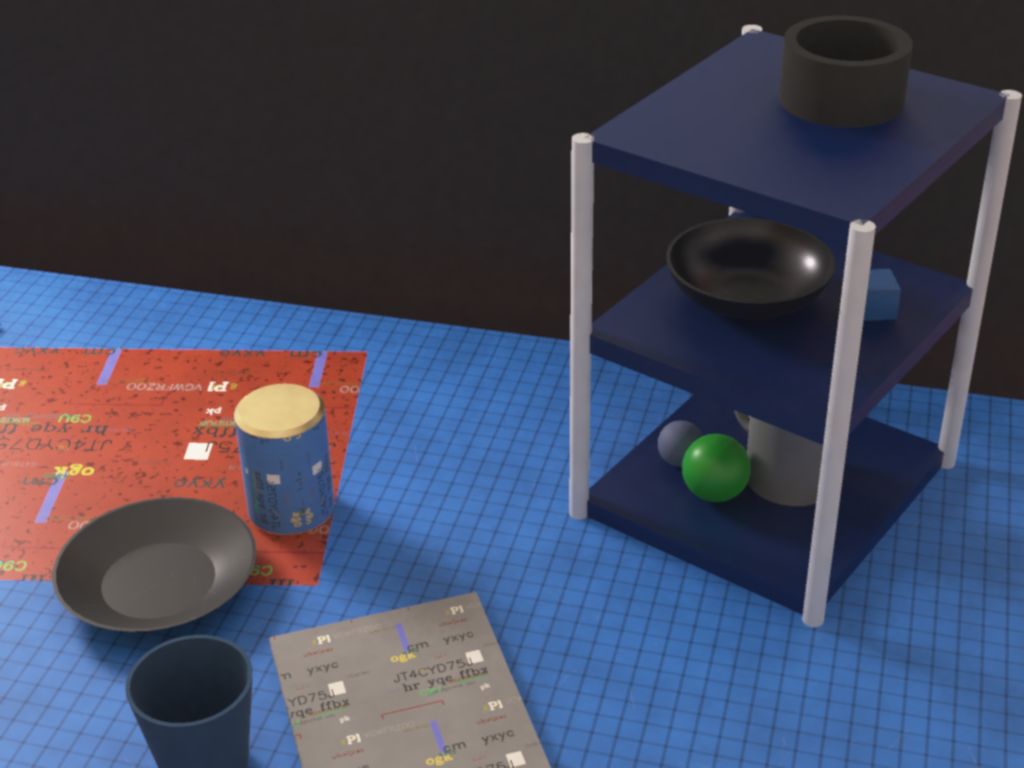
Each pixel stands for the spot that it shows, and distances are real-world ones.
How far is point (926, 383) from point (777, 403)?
1.649 feet

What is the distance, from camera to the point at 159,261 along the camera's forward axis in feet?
5.863

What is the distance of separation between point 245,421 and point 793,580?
45.6cm

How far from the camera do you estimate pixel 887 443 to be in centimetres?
140.6

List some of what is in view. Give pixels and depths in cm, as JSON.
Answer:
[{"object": "ball", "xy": [716, 468], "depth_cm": 130.7}]

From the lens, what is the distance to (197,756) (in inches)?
42.36

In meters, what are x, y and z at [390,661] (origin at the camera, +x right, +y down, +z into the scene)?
(-0.092, 0.209, 1.204)

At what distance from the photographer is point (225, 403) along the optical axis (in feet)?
4.922

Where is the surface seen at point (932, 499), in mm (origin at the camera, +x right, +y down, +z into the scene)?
(361, 99, 1368)

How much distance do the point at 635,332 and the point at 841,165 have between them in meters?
0.221

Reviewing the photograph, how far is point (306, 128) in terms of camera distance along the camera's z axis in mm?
1639

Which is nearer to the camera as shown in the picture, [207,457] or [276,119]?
[207,457]

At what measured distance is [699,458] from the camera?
1.314m

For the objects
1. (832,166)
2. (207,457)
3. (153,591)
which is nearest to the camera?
(832,166)

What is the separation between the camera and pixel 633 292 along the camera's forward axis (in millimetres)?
1301

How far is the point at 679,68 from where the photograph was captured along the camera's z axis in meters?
1.496

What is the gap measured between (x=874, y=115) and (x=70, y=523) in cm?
74.0

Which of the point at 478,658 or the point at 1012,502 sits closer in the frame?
the point at 478,658
